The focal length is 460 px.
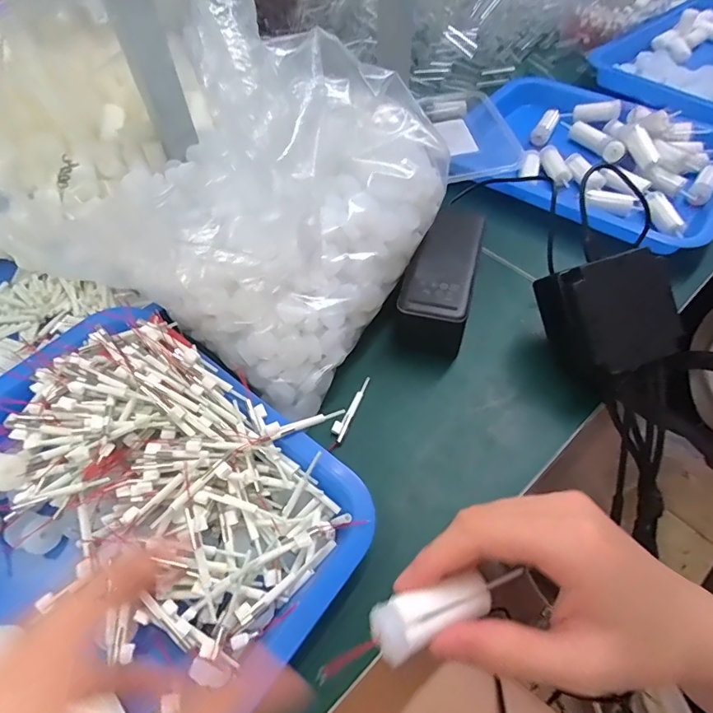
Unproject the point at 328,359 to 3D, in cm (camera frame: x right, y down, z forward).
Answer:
(-2.1, 0.2, 33.6)

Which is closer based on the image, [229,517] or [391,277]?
[229,517]

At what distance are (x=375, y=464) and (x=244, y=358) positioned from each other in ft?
0.393

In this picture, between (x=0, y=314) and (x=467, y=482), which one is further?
(x=0, y=314)

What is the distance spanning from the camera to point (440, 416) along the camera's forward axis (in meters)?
0.351

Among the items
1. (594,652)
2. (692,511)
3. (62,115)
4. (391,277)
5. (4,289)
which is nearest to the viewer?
(594,652)

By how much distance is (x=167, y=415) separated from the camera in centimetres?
29.7

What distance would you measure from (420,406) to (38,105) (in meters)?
0.452

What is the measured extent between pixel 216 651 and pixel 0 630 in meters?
0.122

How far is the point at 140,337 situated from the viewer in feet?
1.046

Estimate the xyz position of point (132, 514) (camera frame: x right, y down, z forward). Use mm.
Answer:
(-130, 92, 268)

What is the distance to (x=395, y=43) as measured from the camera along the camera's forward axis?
58.3 cm

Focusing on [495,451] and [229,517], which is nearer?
[229,517]

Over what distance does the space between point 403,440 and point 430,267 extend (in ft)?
0.455

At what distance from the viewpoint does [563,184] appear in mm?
485

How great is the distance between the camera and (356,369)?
1.204 feet

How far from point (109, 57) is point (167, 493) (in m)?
0.466

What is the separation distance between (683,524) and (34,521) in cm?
117.6

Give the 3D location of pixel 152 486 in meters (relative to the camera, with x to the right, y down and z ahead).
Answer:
(-0.124, 0.079, 0.281)

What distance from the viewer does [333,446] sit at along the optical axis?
336 mm

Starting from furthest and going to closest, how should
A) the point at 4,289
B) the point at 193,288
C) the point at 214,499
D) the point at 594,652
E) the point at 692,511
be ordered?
the point at 692,511 → the point at 4,289 → the point at 193,288 → the point at 214,499 → the point at 594,652

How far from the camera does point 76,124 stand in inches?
17.75

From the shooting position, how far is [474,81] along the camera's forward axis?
2.082 ft
